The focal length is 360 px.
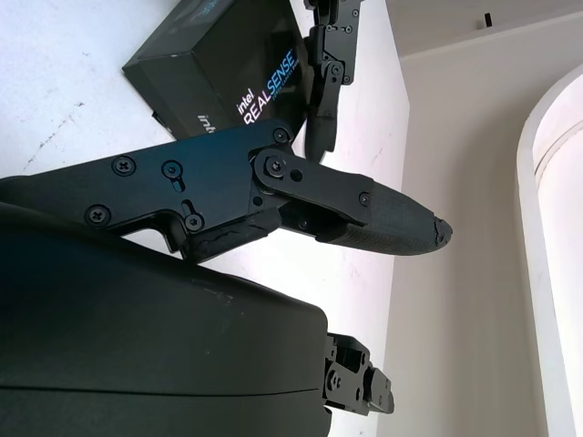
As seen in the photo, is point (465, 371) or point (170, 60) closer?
point (170, 60)

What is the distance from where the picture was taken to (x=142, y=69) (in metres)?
0.188

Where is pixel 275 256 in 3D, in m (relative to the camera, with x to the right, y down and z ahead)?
(-0.022, 0.035, 0.337)

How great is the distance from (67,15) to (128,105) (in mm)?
47

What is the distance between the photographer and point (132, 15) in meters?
0.204

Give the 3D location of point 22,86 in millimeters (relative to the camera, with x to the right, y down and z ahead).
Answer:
(-119, -57, 152)

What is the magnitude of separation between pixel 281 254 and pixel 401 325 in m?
0.447

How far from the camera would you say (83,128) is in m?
0.175

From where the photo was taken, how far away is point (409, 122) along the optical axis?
936 millimetres

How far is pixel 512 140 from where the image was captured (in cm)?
79.6

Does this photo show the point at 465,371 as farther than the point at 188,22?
Yes

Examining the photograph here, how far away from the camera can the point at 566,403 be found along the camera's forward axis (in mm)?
506

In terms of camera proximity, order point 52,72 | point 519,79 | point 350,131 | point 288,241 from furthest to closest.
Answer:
point 519,79 > point 350,131 > point 288,241 > point 52,72

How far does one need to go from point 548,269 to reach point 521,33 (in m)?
0.698

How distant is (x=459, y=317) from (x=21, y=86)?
0.704 meters

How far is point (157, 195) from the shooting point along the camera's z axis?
7.2 centimetres

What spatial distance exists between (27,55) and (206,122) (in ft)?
0.273

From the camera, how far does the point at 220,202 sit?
0.079 metres

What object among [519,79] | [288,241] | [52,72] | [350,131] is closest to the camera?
[52,72]

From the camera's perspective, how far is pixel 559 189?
0.702m

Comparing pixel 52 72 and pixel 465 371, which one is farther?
pixel 465 371

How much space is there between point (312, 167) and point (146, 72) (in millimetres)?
144

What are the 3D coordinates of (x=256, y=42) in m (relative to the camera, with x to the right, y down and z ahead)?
(-0.025, -0.103, 0.206)
